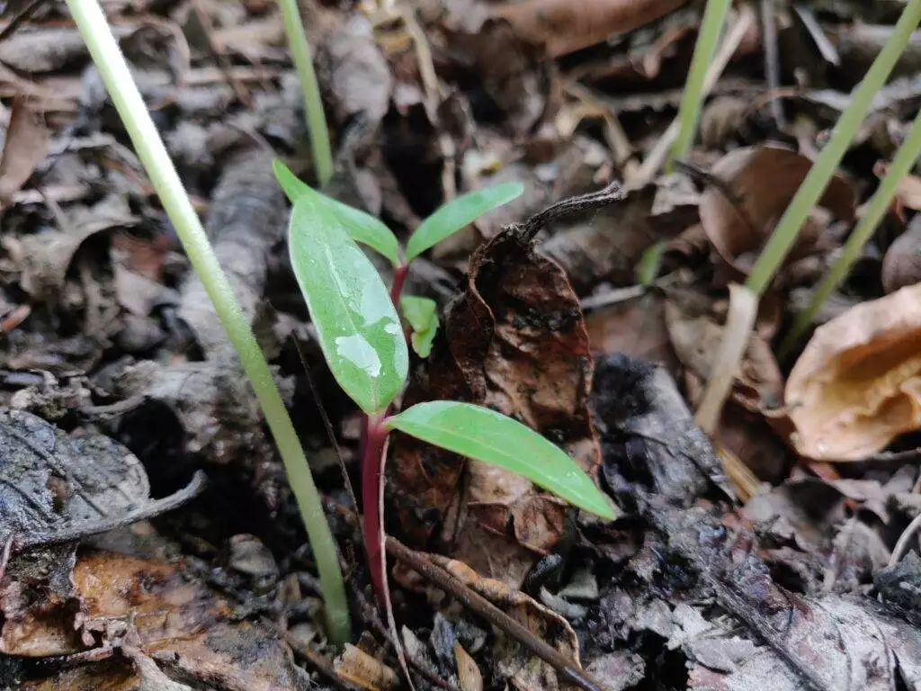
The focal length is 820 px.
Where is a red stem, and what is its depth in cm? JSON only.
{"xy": [376, 473], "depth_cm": 12.3}
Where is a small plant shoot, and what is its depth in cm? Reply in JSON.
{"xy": [385, 350], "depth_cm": 11.4}
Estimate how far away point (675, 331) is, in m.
0.176
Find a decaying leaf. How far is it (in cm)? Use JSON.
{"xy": [513, 380], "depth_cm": 14.6}
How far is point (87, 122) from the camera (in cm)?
18.8
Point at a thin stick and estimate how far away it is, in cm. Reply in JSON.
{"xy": [113, 521], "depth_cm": 12.2}
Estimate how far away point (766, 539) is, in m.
0.140
